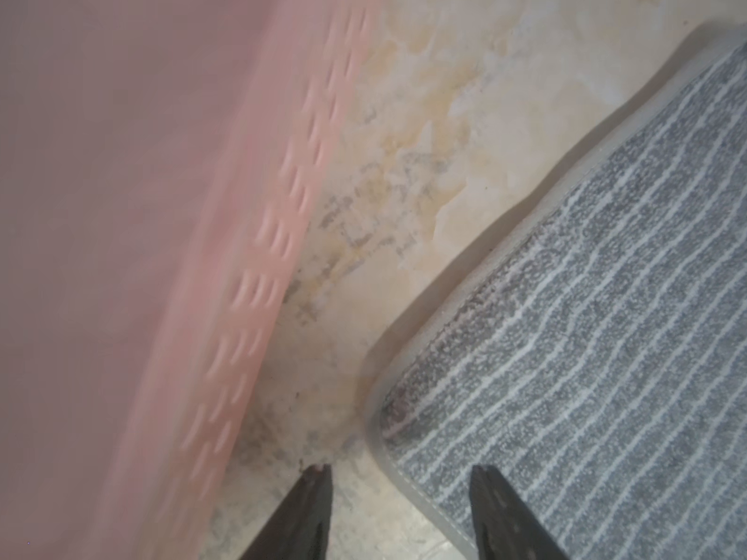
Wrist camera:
The side offset from the fingertips to the striped fabric at [626, 372] works out to 10.0 cm to the right.
The forward offset of the striped fabric at [626, 372] from the gripper's fingertips along the approach axis is 3.9 cm.
